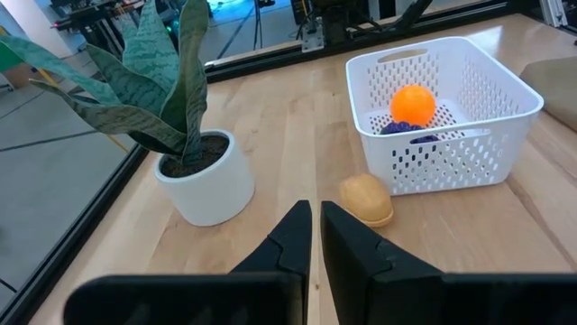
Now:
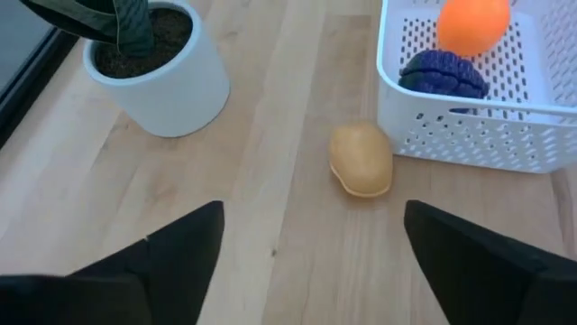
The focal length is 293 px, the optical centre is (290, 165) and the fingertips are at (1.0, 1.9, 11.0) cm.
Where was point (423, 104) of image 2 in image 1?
[392, 142]
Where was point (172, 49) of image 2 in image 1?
[216, 156]
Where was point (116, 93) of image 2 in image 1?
[178, 189]
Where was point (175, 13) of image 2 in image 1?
[214, 137]
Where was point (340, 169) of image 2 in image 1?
[352, 208]
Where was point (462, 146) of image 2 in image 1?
[432, 172]
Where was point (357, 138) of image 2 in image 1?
[358, 183]
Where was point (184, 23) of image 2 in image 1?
[221, 141]
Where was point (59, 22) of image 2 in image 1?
[149, 144]
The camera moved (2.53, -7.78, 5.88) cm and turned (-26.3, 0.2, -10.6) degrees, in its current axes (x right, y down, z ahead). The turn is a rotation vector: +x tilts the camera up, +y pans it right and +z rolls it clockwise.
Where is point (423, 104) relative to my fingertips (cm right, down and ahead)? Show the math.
Same point in image 1: (392, 142)
Lens distortion: small
Without the rotation = (392, 142) rotated by (26.3, -0.2, 10.6) degrees = (422, 15)
Shift in y = 15 − 104 = -89 px
Pixels from centre = 15 − 165 = -150 px
Depth = (focal length × move down − pixels from centre × move ahead) ÷ shift = (293 × (-7.78) − (-150) × 5.88) ÷ (-89) = (-2279.54 − (-882)) ÷ (-89) = -1397.54 ÷ (-89) = 15.7 cm
Right of the camera = (x − centre x) × depth ÷ focal length = (423 − 290) × 15.7 ÷ 293 = 7.1 cm
Down from the camera = (y − centre y) × depth ÷ focal length = (104 − 165) × 15.7 ÷ 293 = -3.3 cm
From the fingertips = (right, down, depth) − fingertips = (7.1, -3.3, 15.7) − (1.0, 1.9, 11.0) = (6.1, -5.2, 4.7) cm
Between the fingers? no
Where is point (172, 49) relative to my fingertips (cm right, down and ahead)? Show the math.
Same point in image 1: (216, 156)
Lens distortion: small
Without the rotation = (216, 156) rotated by (26.3, -0.2, 10.6) degrees = (221, -7)
Shift in y = -7 − 49 = -56 px
Pixels from centre = -7 − 165 = -172 px
Depth = (focal length × move down − pixels from centre × move ahead) ÷ shift = (293 × (-7.78) − (-172) × 5.88) ÷ (-56) = (-2279.54 − (-1011.36)) ÷ (-56) = -1268.18 ÷ (-56) = 22.6 cm
Right of the camera = (x − centre x) × depth ÷ focal length = (172 − 290) × 22.6 ÷ 293 = -9.1 cm
Down from the camera = (y − centre y) × depth ÷ focal length = (49 − 165) × 22.6 ÷ 293 = -8.9 cm
From the fingertips = (right, down, depth) − fingertips = (-9.1, -8.9, 22.6) − (1.0, 1.9, 11.0) = (-10.1, -10.8, 11.6) cm
Between the fingers? no
